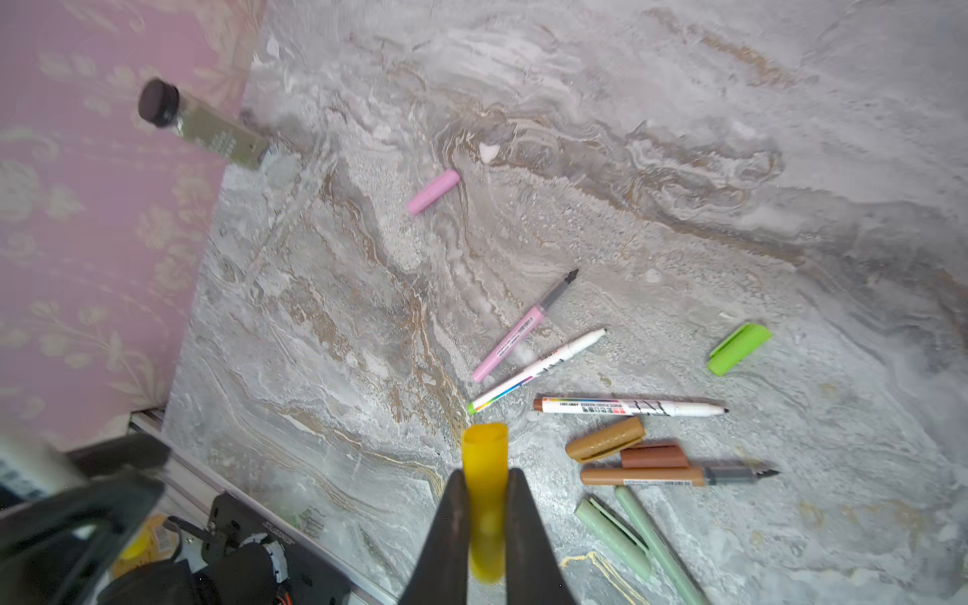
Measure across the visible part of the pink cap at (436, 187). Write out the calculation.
Actual size ≈ 5.7 cm
Edges: (409, 209), (457, 172)
Size in the image = sqrt((457 - 409)^2 + (209 - 172)^2) = 61 px
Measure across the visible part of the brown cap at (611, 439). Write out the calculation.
Actual size ≈ 5.6 cm
Edges: (570, 456), (643, 426)
Size in the image = sqrt((643 - 570)^2 + (456 - 426)^2) = 79 px
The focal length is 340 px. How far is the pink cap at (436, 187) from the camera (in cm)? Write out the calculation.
Distance from the camera = focal length * actual size / size in the image = 340 * 5.7 / 61 = 31.8 cm
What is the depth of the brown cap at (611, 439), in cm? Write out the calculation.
Distance from the camera = focal length * actual size / size in the image = 340 * 5.6 / 79 = 24.1 cm
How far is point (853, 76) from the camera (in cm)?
22.5
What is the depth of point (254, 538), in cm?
35.1
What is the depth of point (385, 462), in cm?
32.2
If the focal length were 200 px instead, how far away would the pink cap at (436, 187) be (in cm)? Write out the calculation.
Distance from the camera = focal length * actual size / size in the image = 200 * 5.7 / 61 = 18.7 cm
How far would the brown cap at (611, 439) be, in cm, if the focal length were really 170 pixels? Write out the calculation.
Distance from the camera = focal length * actual size / size in the image = 170 * 5.6 / 79 = 12.1 cm
